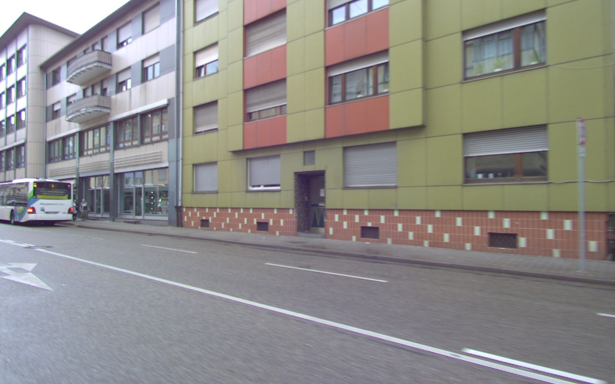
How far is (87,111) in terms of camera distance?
2563 centimetres

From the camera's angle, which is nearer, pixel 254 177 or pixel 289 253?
pixel 289 253

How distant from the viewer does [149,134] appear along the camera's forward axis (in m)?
22.8

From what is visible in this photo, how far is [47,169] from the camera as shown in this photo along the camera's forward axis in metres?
33.3

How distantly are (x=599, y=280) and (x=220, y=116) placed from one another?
15636mm

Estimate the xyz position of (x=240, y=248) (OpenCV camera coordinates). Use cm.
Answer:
(-226, 185, 1262)

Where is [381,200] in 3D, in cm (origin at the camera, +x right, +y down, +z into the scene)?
(254, 29, 1333)

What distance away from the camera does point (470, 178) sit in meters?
11.8

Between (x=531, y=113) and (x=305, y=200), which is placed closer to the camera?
(x=531, y=113)

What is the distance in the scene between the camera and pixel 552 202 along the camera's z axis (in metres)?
10.4

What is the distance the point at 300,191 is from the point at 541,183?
329 inches

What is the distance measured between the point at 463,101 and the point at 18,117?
1644 inches

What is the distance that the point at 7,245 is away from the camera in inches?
470

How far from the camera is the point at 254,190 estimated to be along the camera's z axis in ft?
56.9

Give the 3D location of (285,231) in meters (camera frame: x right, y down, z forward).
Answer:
(-0.95, 1.63, 16.00)

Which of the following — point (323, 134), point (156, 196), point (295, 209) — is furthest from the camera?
point (156, 196)

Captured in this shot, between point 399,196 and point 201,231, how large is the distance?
415 inches

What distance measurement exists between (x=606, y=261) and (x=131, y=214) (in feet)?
78.9

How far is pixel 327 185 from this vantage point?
15.7 metres

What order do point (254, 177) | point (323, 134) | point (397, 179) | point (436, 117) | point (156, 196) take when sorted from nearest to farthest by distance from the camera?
point (436, 117) → point (397, 179) → point (323, 134) → point (254, 177) → point (156, 196)

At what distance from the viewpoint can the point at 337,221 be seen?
47.5ft

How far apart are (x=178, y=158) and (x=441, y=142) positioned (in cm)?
1426

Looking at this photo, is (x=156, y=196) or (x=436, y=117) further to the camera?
(x=156, y=196)
